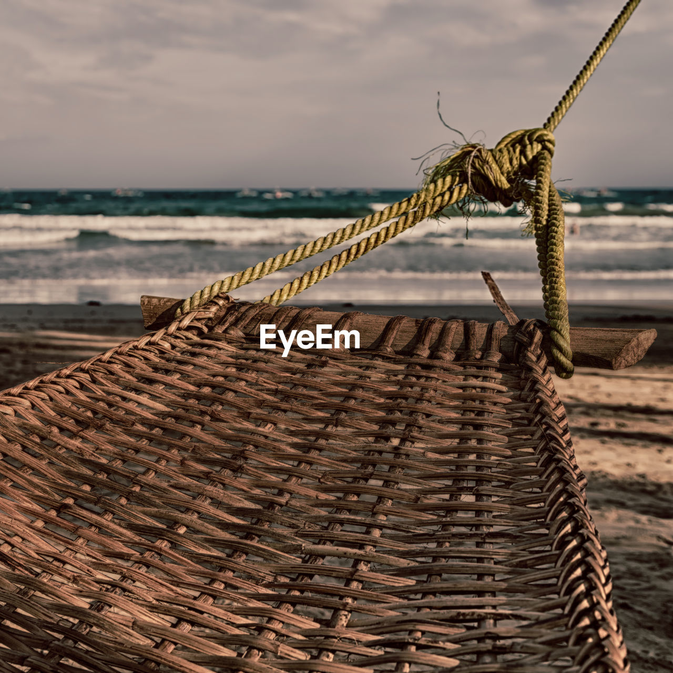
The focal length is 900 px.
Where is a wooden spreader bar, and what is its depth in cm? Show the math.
Position in the image: (407, 335)
Opposite edges: (141, 307), (645, 351)
Apparent size = √((645 − 141)² + (351 − 307)²) = 506 px
Physical size ≈ 63.7 cm
Distance from the camera = focal length × physical size ÷ apparent size = 900 × 63.7 ÷ 506 = 113.3 cm
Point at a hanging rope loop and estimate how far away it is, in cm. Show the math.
Position in the image: (542, 201)
Opposite edges: (495, 146), (572, 373)
Apparent size = √((572 − 495)² + (373 − 146)²) = 240 px
Physical size ≈ 32.0 cm
Distance from the camera = focal length × physical size ÷ apparent size = 900 × 32.0 ÷ 240 = 120.0 cm
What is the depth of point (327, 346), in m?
1.193
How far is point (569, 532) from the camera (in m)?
0.840
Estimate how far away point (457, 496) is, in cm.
95.6
